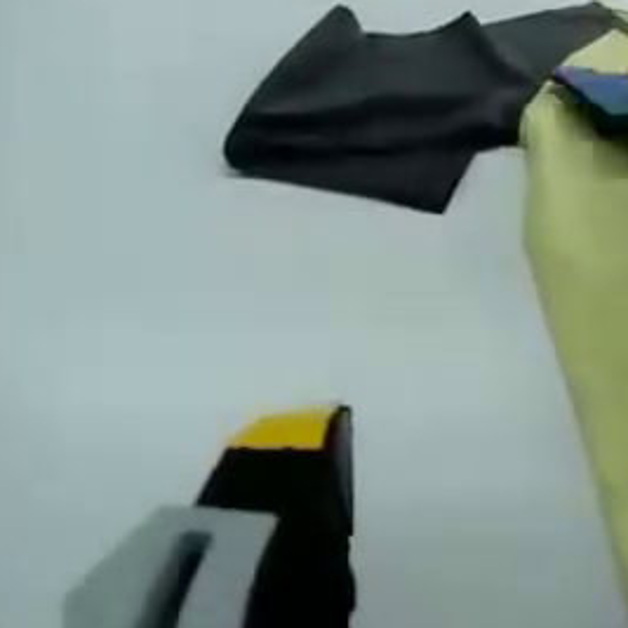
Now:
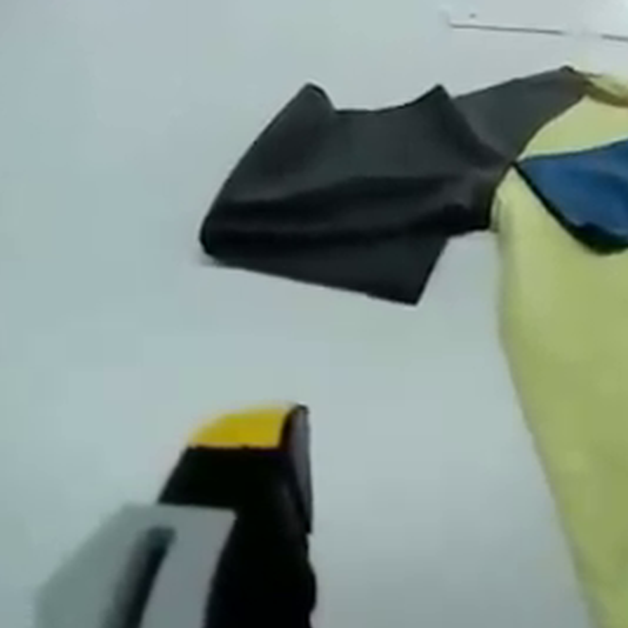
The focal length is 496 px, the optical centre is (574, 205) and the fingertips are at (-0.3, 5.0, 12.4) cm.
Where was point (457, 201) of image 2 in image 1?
[485, 118]
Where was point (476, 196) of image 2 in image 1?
[504, 114]
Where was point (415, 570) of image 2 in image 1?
[438, 491]
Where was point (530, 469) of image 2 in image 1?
[553, 383]
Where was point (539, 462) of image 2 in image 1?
[563, 376]
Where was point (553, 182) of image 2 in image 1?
[582, 103]
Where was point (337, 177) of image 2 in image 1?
[366, 94]
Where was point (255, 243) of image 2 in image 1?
[281, 155]
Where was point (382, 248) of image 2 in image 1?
[409, 160]
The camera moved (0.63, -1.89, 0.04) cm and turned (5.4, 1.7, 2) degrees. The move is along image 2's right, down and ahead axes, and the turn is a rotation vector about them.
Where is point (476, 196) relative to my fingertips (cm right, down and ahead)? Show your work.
Match in image 1: (504, 114)
Lens distortion: small
Corrected for the turn = (504, 114) rotated by (-5.4, -1.7, -2) degrees = (488, 164)
Shift in y = 164 - 196 = -32 px
Pixels from centre = 164 - 205 = -41 px
Depth = (focal length * move down - pixels from centre * move ahead) / shift = (496 * (-1.89) - (-41) * 0.04) / (-32) = (-937.44 - (-1.64)) / (-32) = -935.8 / (-32) = 29.2 cm
Right of the camera = (x - centre x) * depth / focal length = (476 - 574) * 29.2 / 496 = -5.8 cm
Down from the camera = (y - centre y) * depth / focal length = (196 - 205) * 29.2 / 496 = -0.5 cm
From the fingertips = (right, down, depth) - fingertips = (-5.8, -0.5, 29.2) - (-0.3, 5.0, 12.4) = (-5.5, -5.5, 16.8) cm
Between the fingers? no
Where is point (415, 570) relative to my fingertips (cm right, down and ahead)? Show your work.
Match in image 1: (438, 491)
Lens distortion: too large to triangulate
Depth ≈ 13.1 cm
Right of the camera ≈ -5.5 cm
Down from the camera ≈ 12.7 cm
From the fingertips = (right, down, depth) - fingertips = (-5.5, 12.7, 13.1) - (-0.3, 5.0, 12.4) = (-5.2, 7.7, 0.7) cm
Between the fingers? no
